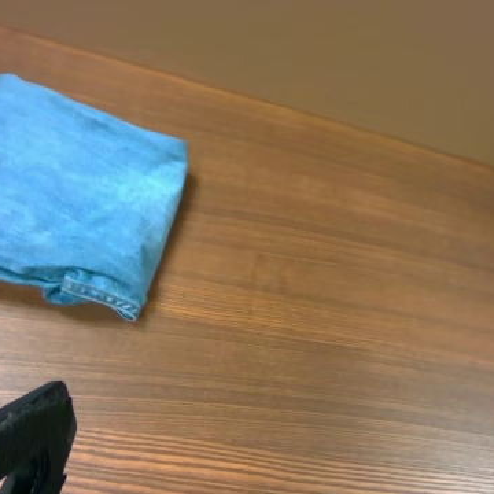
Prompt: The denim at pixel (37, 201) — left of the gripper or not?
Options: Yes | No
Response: Yes

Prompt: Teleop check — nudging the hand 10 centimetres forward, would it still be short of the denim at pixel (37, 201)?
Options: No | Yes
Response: Yes

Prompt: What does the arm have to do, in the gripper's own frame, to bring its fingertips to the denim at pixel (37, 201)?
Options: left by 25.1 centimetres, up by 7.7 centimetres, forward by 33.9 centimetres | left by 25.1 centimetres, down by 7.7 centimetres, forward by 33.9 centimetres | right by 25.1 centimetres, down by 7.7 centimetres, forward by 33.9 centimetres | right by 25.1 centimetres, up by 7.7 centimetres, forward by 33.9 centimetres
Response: left by 25.1 centimetres, down by 7.7 centimetres, forward by 33.9 centimetres

